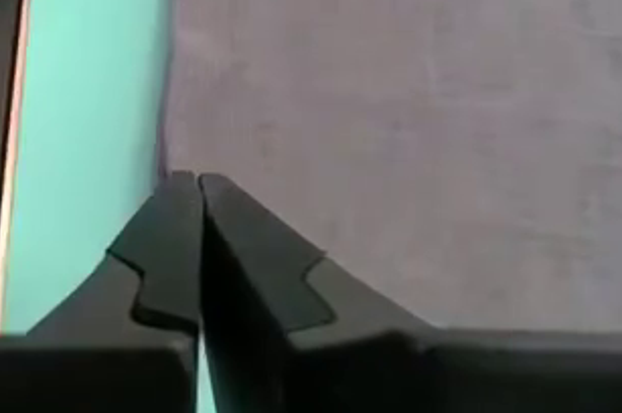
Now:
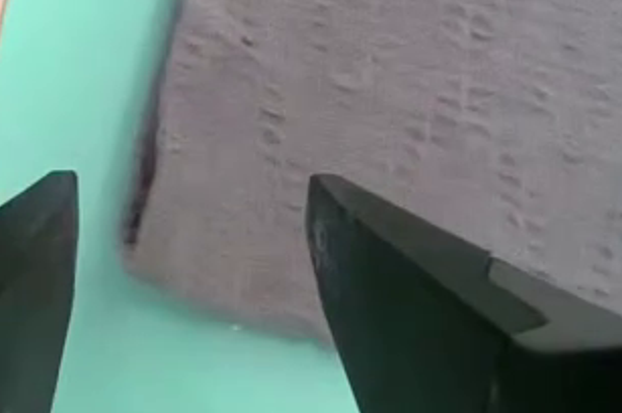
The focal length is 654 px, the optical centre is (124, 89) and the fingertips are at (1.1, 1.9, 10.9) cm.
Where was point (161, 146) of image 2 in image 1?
[169, 170]
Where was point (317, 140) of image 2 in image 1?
[307, 142]
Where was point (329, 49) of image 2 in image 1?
[308, 61]
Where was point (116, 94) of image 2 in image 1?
[127, 130]
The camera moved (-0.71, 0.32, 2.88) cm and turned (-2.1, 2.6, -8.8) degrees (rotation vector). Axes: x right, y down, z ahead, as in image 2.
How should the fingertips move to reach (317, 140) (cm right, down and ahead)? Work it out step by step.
Same point in image 1: (307, 142)
Lens distortion: small
Without the rotation = (307, 142) rotated by (2.1, -2.6, 8.8) degrees = (267, 142)
Parallax in x = 267 − 317 = -50 px
Pixels from centre = 267 − 124 = 143 px
Depth = (focal length × move right − pixels from centre × move ahead) / parallax = (654 × (-0.71) − 143 × 2.88) / (-50) = (-464.34 − 411.84) / (-50) = -876.18 / (-50) = 17.5 cm
Right of the camera = (x − centre x) × depth / focal length = (317 − 124) × 17.5 / 654 = 5.2 cm
Down from the camera = (y − centre y) × depth / focal length = (140 − 89) × 17.5 / 654 = 1.4 cm
From the fingertips = (right, down, depth) − fingertips = (5.2, 1.4, 17.5) − (1.1, 1.9, 10.9) = (4.1, -0.5, 6.6) cm
Would closing now pinch that exact spot? no
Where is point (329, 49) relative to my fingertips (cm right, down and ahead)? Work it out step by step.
Same point in image 1: (308, 61)
Lens distortion: small
Without the rotation = (308, 61) rotated by (2.1, -2.6, 8.8) degrees = (281, 63)
Parallax in x = 281 − 329 = -48 px
Pixels from centre = 281 − 124 = 157 px
Depth = (focal length × move right − pixels from centre × move ahead) / parallax = (654 × (-0.71) − 157 × 2.88) / (-48) = (-464.34 − 452.16) / (-48) = -916.5 / (-48) = 19.1 cm
Right of the camera = (x − centre x) × depth / focal length = (329 − 124) × 19.1 / 654 = 6.0 cm
Down from the camera = (y − centre y) × depth / focal length = (49 − 89) × 19.1 / 654 = -1.2 cm
From the fingertips = (right, down, depth) − fingertips = (6.0, -1.2, 19.1) − (1.1, 1.9, 10.9) = (4.9, -3.1, 8.2) cm
Would closing now pinch that exact spot? no
